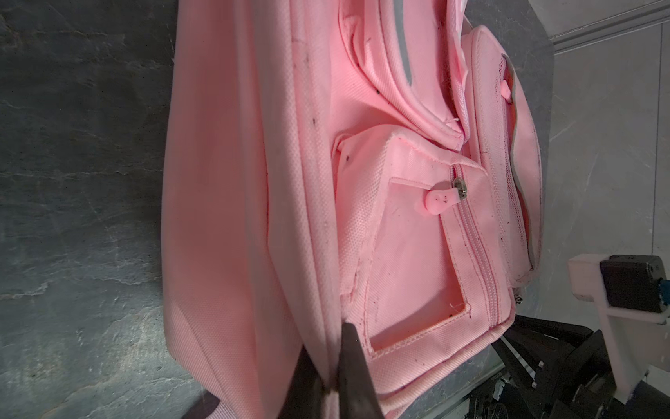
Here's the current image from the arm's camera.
Could you check which is nearer to the camera, pixel (x=640, y=288) or pixel (x=109, y=91)?
pixel (x=109, y=91)
closest to cam between pixel (x=51, y=83) and pixel (x=568, y=206)?
pixel (x=51, y=83)
In terms of depth, which comes first from the camera: pixel (x=306, y=284) or pixel (x=486, y=102)?
pixel (x=306, y=284)
I'd like the distance from the camera to pixel (x=417, y=180). Measure in centimetres. Digits only.
17.5
